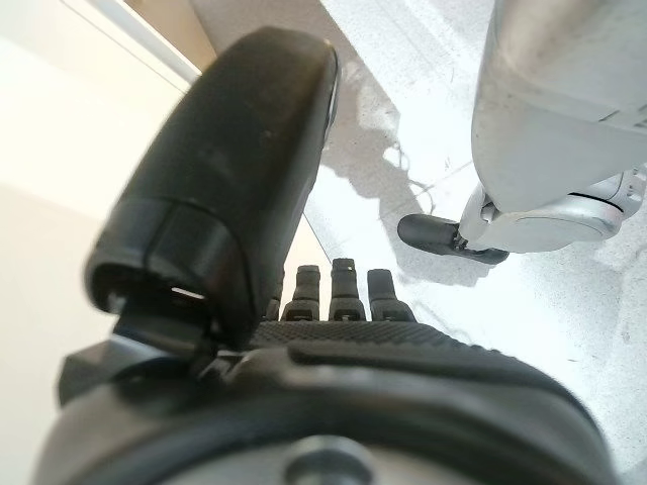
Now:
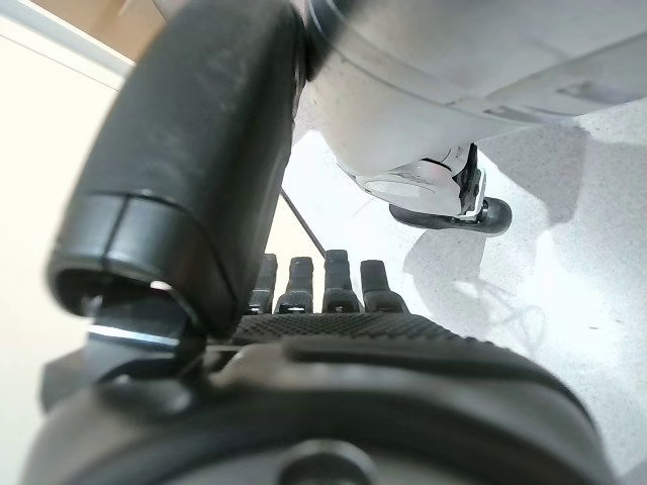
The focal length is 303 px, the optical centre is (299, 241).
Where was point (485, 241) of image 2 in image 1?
[482, 270]
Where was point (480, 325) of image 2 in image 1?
hidden
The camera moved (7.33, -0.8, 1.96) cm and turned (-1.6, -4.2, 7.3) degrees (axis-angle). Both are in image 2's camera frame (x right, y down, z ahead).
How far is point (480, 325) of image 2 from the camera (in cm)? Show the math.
In image 1: hidden, so can't triangulate
Depth by eye ≈ 57.4 cm
